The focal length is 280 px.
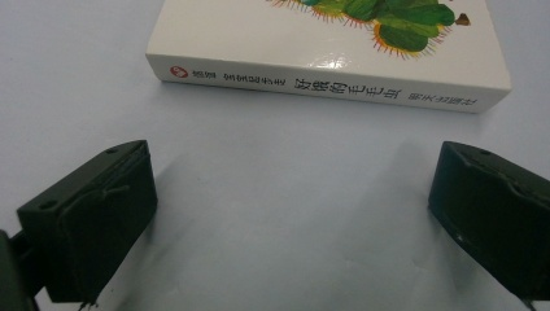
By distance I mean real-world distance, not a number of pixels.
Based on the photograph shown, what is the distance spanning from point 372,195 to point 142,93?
96 millimetres

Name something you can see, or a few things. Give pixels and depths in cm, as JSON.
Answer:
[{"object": "white caterpillar picture book", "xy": [336, 88], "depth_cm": 10.5}]

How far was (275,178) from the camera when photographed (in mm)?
99

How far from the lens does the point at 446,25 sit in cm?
10.7

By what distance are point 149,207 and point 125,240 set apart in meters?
0.02

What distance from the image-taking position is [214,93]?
0.11 m

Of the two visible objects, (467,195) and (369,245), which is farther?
(369,245)

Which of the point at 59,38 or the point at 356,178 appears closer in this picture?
the point at 356,178

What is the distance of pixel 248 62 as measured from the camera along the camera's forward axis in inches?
3.91

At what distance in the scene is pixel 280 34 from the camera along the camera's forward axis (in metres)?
0.10

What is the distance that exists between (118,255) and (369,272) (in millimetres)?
71

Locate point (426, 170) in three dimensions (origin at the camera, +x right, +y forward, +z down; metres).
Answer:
(0.055, 0.101, 0.005)

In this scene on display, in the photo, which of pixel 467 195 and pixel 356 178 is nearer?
pixel 467 195

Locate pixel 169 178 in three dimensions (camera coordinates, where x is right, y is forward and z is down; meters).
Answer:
(-0.037, 0.099, 0.008)

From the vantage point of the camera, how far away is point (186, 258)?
0.09m

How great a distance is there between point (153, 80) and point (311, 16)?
6.8 centimetres

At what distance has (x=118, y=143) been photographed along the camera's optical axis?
0.339 feet

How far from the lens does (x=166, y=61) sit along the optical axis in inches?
4.05
